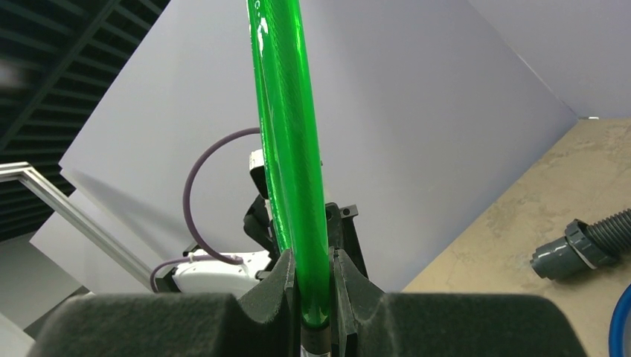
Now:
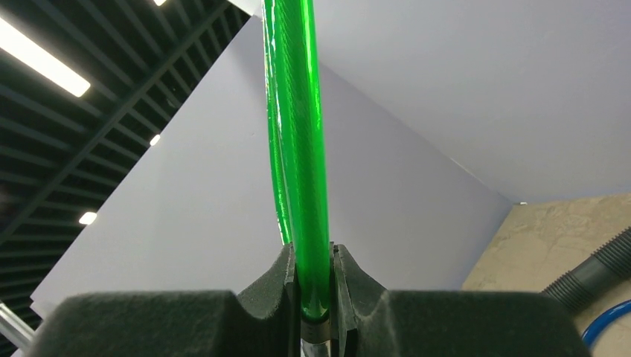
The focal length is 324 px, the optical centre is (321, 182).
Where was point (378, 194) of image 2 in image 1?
[422, 91]
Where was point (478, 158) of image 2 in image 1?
[556, 56]
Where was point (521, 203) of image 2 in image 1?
[591, 118]
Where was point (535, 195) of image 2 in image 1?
[616, 108]
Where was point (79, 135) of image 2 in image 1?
[92, 1]
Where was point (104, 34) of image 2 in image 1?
out of view
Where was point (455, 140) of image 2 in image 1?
[532, 29]
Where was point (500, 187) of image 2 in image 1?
[570, 95]
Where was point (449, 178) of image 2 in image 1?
[509, 80]
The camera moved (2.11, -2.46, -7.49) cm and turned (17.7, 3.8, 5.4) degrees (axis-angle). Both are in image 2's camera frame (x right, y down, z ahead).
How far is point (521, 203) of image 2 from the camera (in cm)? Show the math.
Match in image 1: (591, 118)
Lens distortion: small
Without the rotation = (591, 118) rotated by (-17.7, -3.8, -5.4) degrees = (549, 197)
Parallax in x = 549 - 521 = 28 px
Pixels from centre = 549 - 321 = 228 px
Depth = (focal length * move right - pixels from centre * move ahead) / parallax = (324 * 2.11 - 228 * (-7.49)) / 28 = (683.64 - (-1707.72)) / 28 = 2391.36 / 28 = 85.4 cm
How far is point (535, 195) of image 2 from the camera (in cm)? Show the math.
Match in image 1: (616, 108)
Lens distortion: small
Without the rotation = (616, 108) rotated by (-17.7, -3.8, -5.4) degrees = (567, 186)
Parallax in x = 567 - 535 = 32 px
Pixels from centre = 567 - 321 = 246 px
Depth = (focal length * move right - pixels from centre * move ahead) / parallax = (324 * 2.11 - 246 * (-7.49)) / 32 = (683.64 - (-1842.54)) / 32 = 2526.18 / 32 = 78.9 cm
